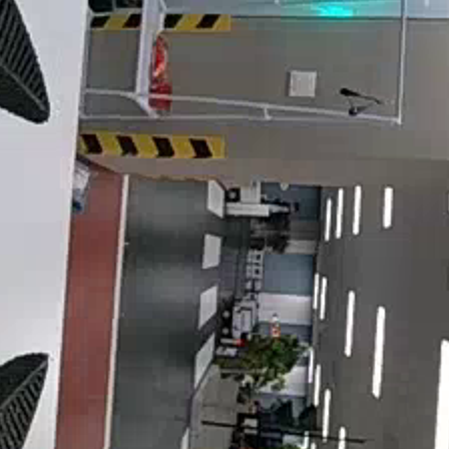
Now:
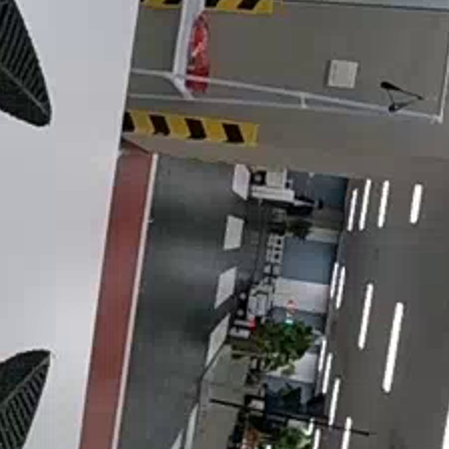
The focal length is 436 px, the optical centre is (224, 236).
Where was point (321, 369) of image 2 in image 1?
[311, 381]
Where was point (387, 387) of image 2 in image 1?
[377, 392]
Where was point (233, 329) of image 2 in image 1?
[220, 348]
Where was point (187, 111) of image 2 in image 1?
[153, 129]
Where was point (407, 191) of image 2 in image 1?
[378, 195]
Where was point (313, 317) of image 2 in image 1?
[299, 329]
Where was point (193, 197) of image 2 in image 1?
[168, 217]
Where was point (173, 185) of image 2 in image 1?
[146, 206]
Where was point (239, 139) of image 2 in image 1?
[207, 154]
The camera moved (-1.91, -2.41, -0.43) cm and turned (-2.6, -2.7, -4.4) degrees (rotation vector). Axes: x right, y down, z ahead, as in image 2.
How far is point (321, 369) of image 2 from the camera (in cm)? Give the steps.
Same point in image 1: (311, 381)
Lens distortion: small
With the camera's turn undone = (311, 381) rotated by (2.6, 2.7, 4.4) degrees = (321, 368)
Parallax in y = 368 - 369 = -1 px, too small to triangulate
Estimated depth ≈ 1185.8 cm
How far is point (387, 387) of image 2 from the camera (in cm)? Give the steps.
Same point in image 1: (377, 392)
Lens distortion: small
With the camera's turn undone = (377, 392) rotated by (2.6, 2.7, 4.4) degrees = (386, 384)
Parallax in y = 384 - 387 = -3 px, too small to triangulate
Estimated depth ≈ 599.5 cm
